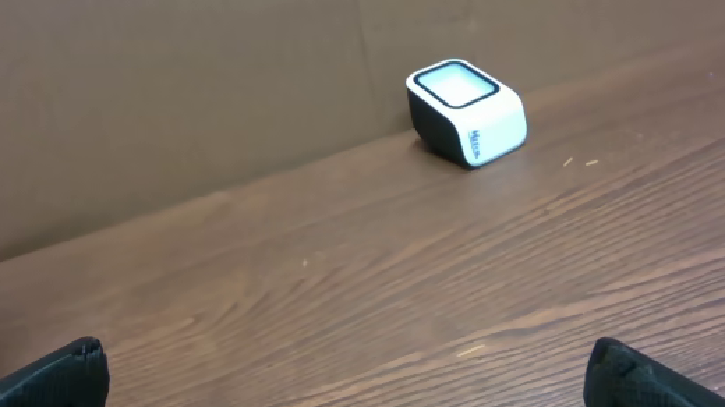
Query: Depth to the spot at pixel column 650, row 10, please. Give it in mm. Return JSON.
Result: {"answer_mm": 663}
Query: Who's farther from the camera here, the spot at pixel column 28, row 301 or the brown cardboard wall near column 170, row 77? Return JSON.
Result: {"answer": "brown cardboard wall near column 170, row 77"}
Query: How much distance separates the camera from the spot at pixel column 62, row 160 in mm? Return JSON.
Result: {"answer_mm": 569}
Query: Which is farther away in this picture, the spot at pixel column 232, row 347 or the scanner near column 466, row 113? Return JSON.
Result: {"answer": "scanner near column 466, row 113"}
